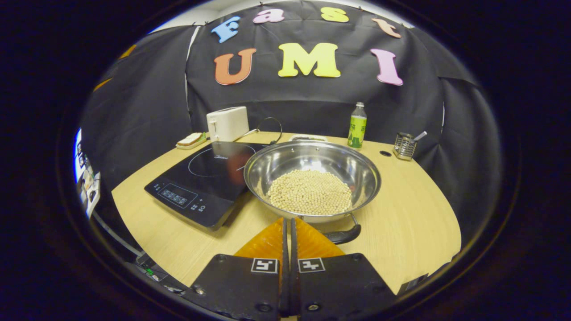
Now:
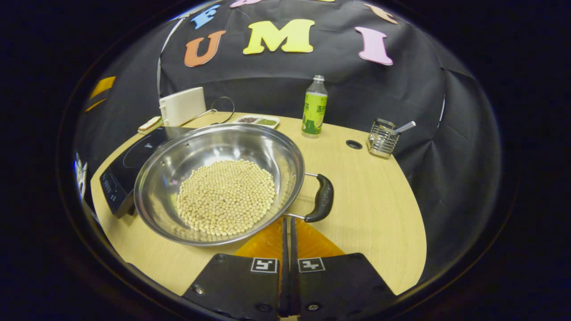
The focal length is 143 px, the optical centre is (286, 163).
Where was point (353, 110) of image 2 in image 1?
[376, 126]
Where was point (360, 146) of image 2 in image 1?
[389, 154]
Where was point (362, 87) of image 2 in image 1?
[381, 106]
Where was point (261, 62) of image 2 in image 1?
[296, 85]
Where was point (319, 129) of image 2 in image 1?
[361, 144]
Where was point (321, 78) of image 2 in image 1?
[361, 105]
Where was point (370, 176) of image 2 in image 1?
[404, 174]
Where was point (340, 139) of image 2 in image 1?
[374, 150]
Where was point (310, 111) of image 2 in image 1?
[356, 130]
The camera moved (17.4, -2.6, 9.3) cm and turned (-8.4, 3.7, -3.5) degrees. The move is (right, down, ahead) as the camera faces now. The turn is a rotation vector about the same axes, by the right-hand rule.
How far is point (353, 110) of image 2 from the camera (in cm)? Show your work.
Match in image 1: (376, 126)
Lens distortion: too large to triangulate
Depth by eye ≈ 58.0 cm
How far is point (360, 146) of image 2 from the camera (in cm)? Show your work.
Match in image 1: (389, 154)
Lens distortion: too large to triangulate
Depth by eye ≈ 41.6 cm
